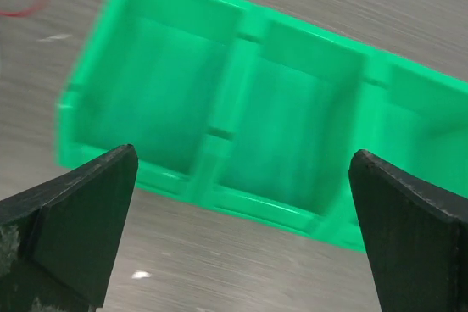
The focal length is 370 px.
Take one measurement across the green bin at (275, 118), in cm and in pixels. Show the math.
True size: about 18.0 cm
Edges: (245, 218), (314, 26)
Size in pixels = sqrt((314 - 245)^2 + (218 - 26)^2) = 204 px
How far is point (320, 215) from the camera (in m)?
0.324
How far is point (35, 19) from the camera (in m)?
0.359
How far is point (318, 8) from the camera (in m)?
0.432
